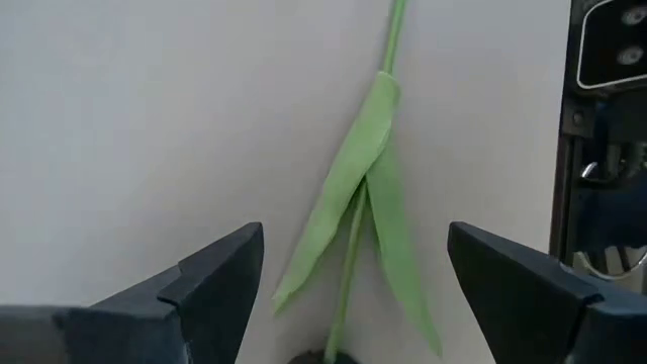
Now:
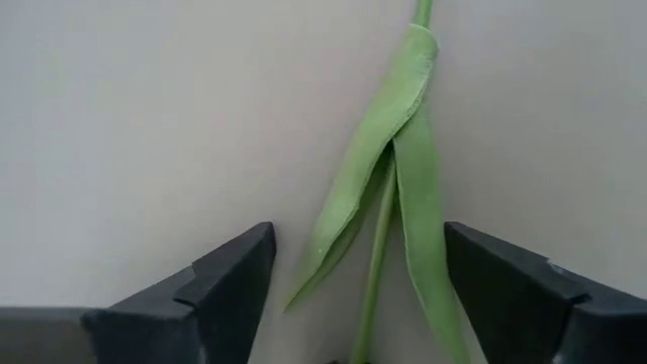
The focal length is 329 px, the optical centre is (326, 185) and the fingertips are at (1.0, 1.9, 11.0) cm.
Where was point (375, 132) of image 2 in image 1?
[350, 172]
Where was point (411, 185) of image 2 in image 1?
[383, 211]
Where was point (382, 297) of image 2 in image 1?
[353, 298]
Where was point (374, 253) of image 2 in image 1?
[347, 259]
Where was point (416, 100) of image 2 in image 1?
[383, 139]
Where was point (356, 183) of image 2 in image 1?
[335, 211]
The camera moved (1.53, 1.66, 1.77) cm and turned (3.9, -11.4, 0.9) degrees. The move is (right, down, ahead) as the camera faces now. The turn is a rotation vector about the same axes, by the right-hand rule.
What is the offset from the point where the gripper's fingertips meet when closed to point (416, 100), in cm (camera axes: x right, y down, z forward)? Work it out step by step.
In image 1: (383, 139)
Lens distortion: small
With the camera's turn undone = (383, 139) rotated by (-3.9, 11.4, -0.9) degrees = (452, 158)
Disparity in y = 158 - 100 = 58 px
Pixels from centre = 158 - 185 = -27 px
Depth = (focal length * move down - pixels from centre * move ahead) / disparity = (329 * 1.66 - (-27) * 1.77) / 58 = (546.14 - (-47.79)) / 58 = 593.93 / 58 = 10.2 cm
Right of the camera = (x - centre x) * depth / focal length = (416 - 326) * 10.2 / 329 = 2.8 cm
Down from the camera = (y - centre y) * depth / focal length = (100 - 185) * 10.2 / 329 = -2.6 cm
From the fingertips = (right, down, depth) - fingertips = (2.8, -2.6, 10.2) - (1.0, 1.9, 11.0) = (1.8, -4.5, -0.8) cm
Between the fingers? no
